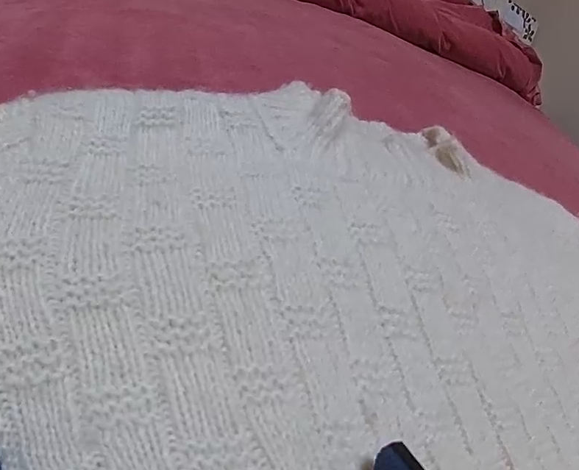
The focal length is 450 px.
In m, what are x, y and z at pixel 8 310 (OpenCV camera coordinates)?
(-0.067, 0.016, 0.094)

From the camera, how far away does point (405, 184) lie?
22.3 cm

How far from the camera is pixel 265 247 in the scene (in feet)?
0.490

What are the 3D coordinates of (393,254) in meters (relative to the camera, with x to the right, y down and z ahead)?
(0.041, 0.006, 0.176)

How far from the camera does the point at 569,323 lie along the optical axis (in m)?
0.203

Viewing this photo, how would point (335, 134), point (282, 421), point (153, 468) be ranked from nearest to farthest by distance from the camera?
point (153, 468) < point (282, 421) < point (335, 134)

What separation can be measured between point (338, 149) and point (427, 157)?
0.075 metres

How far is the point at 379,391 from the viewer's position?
123 millimetres

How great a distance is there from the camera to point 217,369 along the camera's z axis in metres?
0.107

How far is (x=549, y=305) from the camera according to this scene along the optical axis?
0.674 feet

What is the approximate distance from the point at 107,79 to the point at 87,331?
188 millimetres

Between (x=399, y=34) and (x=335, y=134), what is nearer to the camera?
(x=335, y=134)

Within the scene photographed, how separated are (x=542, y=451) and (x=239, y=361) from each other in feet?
0.384

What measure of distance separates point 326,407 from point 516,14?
259.8 cm

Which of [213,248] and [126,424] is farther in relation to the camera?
[213,248]

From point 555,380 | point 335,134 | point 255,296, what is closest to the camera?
point 255,296

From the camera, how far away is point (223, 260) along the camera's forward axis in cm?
13.7

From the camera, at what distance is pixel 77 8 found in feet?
1.235

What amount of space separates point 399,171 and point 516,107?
0.878m

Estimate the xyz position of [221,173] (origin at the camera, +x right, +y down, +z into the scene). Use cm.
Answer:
(-2.5, -2.4, 17.1)

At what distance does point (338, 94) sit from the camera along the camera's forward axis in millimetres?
237

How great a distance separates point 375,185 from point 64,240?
0.461ft

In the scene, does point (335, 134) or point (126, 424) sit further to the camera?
point (335, 134)
